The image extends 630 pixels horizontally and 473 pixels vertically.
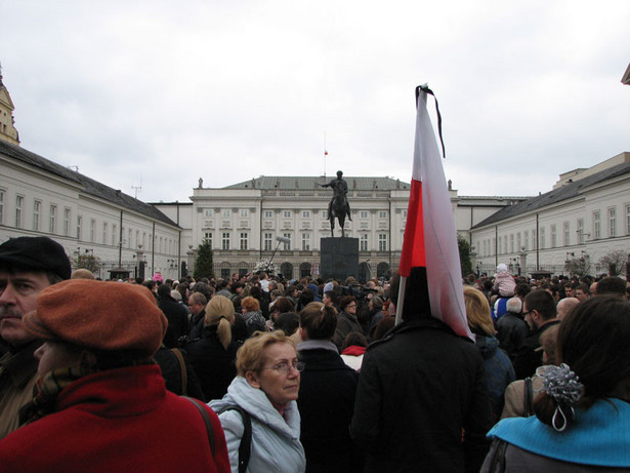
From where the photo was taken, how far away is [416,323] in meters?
2.95

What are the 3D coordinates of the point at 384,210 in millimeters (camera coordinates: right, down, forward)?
(10271, -3776, 74438)

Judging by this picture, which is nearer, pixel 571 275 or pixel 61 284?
pixel 61 284

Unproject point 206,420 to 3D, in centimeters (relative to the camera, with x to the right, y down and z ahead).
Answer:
(-38, 64, 175)

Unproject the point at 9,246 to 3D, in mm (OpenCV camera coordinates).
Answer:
(-1494, 50, 2471)

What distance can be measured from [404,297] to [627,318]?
1.64 m

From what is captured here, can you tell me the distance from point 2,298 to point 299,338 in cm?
258

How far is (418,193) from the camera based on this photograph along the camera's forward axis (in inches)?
137

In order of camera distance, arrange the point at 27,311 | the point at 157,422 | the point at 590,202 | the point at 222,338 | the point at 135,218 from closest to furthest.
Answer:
the point at 157,422 < the point at 27,311 < the point at 222,338 < the point at 590,202 < the point at 135,218

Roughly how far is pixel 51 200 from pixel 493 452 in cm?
4035

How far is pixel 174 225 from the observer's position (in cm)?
7194

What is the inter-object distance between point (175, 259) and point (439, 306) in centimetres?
7055

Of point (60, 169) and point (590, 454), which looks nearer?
point (590, 454)

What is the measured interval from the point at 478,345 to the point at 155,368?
2649 mm

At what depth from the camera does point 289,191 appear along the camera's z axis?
2943 inches

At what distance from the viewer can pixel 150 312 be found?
1643 millimetres

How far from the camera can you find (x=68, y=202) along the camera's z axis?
39.1 meters

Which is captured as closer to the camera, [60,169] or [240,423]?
[240,423]

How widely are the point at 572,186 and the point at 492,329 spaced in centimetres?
5600

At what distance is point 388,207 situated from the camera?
244ft

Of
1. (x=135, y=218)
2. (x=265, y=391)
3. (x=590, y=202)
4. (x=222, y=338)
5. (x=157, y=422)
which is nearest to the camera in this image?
(x=157, y=422)

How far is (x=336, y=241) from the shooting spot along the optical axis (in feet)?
64.4

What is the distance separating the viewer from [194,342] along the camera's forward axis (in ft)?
16.2
